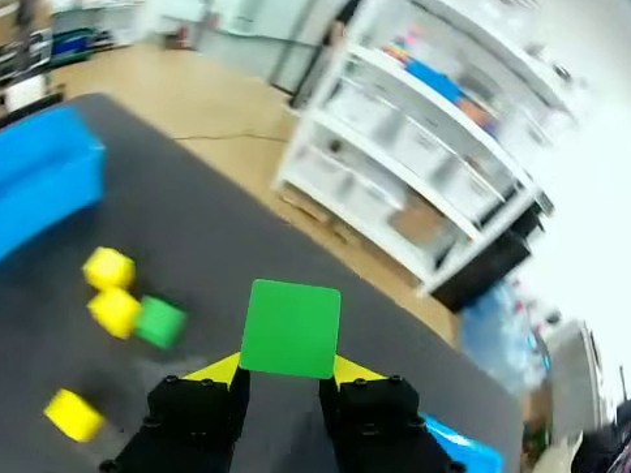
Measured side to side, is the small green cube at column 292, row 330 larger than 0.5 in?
yep

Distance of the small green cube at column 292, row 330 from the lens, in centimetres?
8.4

